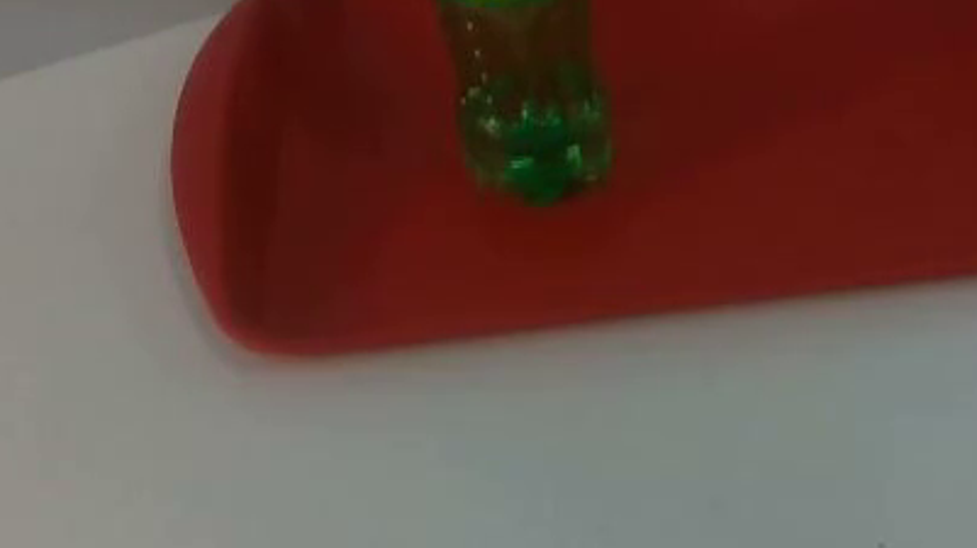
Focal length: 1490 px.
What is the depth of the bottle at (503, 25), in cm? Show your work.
True span ≈ 5.4 cm
Edge pixels: (446, 33), (588, 15)
Apparent span = √((588 - 446)² + (33 - 15)²) = 143 px
Distance = focal length · true span / apparent span = 1490 · 5.4 / 143 = 56.3 cm
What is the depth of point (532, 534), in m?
0.508
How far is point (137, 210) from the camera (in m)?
0.634
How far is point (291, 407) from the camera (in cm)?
55.4
